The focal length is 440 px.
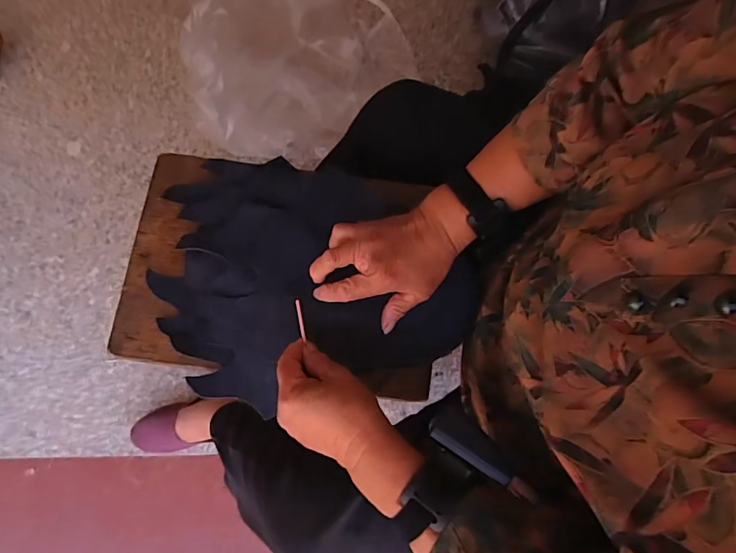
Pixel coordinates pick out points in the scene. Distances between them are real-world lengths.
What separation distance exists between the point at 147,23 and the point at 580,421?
1.18 metres

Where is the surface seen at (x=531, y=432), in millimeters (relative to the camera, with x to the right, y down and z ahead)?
(144, 137, 391)

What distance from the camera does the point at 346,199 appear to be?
0.47 meters

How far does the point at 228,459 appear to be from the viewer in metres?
0.64

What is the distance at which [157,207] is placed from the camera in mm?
490

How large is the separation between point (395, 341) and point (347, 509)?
0.571ft

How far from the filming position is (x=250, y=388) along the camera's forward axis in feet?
1.42

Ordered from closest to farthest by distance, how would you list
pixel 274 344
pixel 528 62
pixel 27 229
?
1. pixel 274 344
2. pixel 528 62
3. pixel 27 229

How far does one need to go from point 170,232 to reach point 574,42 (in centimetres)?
69.7

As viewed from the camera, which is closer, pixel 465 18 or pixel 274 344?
pixel 274 344

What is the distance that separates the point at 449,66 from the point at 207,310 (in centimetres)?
77.5

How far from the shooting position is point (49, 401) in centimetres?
84.9

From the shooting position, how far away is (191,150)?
3.138 feet

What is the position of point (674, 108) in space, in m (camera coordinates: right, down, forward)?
(0.190, -0.104, 0.275)

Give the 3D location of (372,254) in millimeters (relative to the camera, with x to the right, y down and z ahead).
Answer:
(4, -20, 405)

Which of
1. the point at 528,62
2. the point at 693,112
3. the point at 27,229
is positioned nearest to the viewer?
the point at 693,112

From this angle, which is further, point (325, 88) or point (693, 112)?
point (325, 88)

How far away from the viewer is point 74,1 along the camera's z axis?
40.58 inches

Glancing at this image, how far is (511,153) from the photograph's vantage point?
0.37m

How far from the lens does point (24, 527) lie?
800 millimetres

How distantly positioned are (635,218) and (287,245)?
12.11 inches

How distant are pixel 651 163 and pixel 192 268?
40.5 cm

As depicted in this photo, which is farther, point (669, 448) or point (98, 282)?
point (98, 282)
